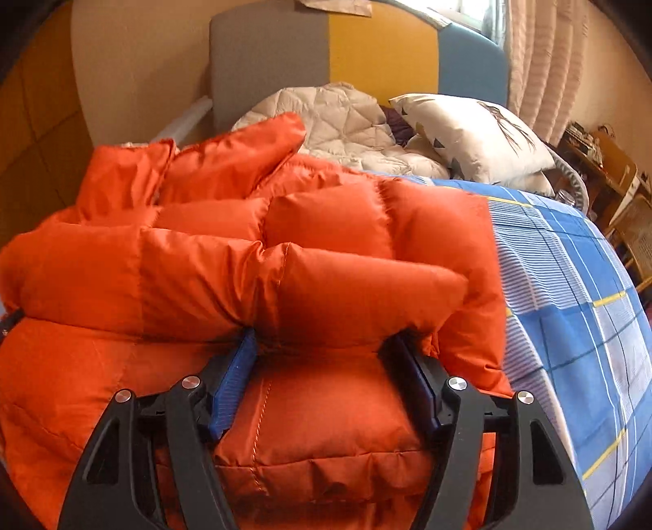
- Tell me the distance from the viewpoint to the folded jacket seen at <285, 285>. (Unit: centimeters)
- I'd say 8.6 cm.
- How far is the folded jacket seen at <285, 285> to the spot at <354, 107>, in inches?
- approx 23.2 in
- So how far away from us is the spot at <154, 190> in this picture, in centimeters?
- Roughly 13.5 cm.
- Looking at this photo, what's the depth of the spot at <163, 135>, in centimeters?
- Around 37.4 cm.
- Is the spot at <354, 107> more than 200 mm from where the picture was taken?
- Yep
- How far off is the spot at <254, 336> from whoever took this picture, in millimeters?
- The camera is 96 mm from the spot at <254, 336>.
